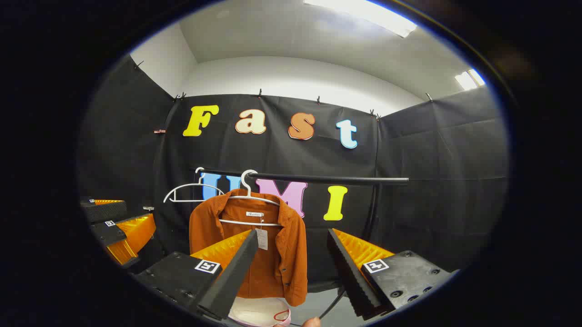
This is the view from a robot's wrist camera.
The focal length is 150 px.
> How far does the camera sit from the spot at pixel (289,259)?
0.404m
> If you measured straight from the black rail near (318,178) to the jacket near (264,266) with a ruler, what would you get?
0.415m
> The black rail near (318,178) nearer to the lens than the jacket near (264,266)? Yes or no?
yes
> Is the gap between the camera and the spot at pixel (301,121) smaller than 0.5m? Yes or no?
no
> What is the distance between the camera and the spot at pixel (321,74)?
1.515m
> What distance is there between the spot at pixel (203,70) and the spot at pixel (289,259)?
2.284m
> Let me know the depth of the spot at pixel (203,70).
1.220m
